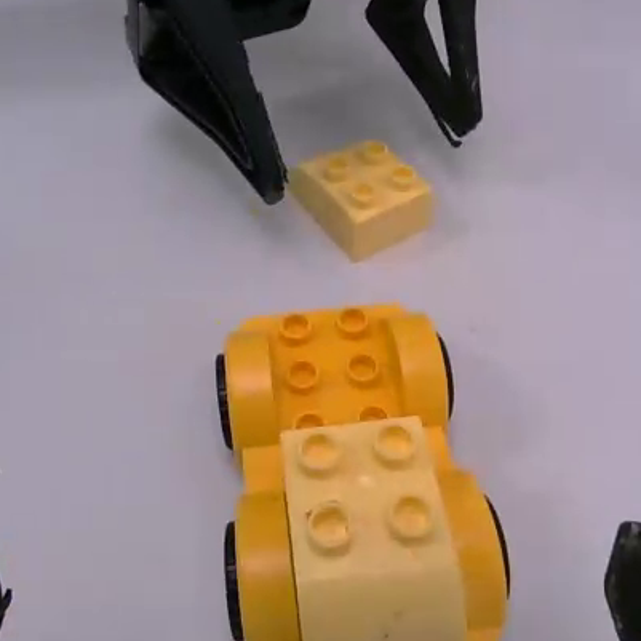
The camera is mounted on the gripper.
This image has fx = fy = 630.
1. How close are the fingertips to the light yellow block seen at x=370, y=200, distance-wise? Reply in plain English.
Straight-line range from the fingertips to the light yellow block seen at x=370, y=200: 13.9 cm.
